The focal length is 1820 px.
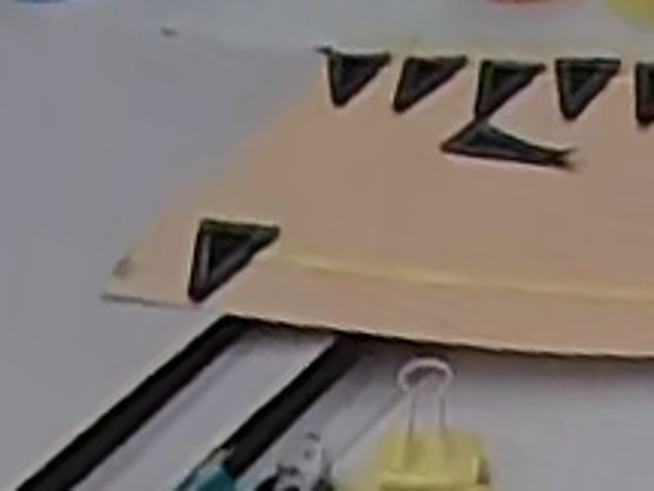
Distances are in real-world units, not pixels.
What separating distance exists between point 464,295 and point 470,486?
9.6 centimetres

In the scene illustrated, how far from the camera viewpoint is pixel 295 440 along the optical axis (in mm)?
508

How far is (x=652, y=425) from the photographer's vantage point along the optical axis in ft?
1.57

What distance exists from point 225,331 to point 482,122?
0.523 feet

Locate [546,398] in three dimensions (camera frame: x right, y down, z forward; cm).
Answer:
(5.9, 4.1, 49.3)

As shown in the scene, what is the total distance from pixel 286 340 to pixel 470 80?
0.568 feet

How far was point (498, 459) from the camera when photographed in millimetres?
463

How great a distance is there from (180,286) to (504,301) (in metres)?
0.09

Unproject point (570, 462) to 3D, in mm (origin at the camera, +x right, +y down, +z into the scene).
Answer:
(62, 55, 465)

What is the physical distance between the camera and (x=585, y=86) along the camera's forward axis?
2.131 ft

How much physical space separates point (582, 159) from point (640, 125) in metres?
0.04

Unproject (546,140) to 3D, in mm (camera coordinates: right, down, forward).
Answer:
(75, -36, 622)

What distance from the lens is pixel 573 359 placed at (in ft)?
1.65

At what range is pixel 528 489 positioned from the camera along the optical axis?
0.45 m

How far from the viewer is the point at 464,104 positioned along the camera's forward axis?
643 millimetres

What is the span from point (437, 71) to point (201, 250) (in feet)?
0.53

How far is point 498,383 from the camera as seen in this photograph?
496mm

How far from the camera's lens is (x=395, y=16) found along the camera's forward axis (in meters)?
0.90
